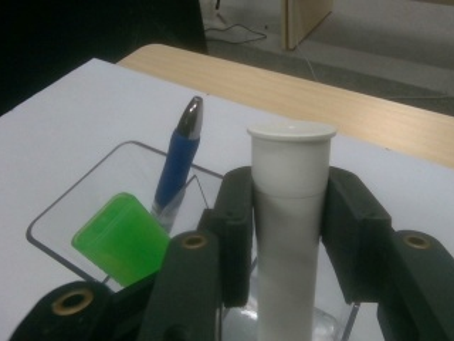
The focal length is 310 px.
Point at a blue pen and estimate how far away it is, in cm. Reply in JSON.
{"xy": [185, 141], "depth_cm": 12.4}
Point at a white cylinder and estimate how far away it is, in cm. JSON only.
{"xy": [291, 142], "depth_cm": 7.2}
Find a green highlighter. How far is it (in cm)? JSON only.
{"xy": [122, 239], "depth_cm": 10.1}
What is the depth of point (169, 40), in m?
1.213
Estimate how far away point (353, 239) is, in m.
0.069
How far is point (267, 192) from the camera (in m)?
0.078
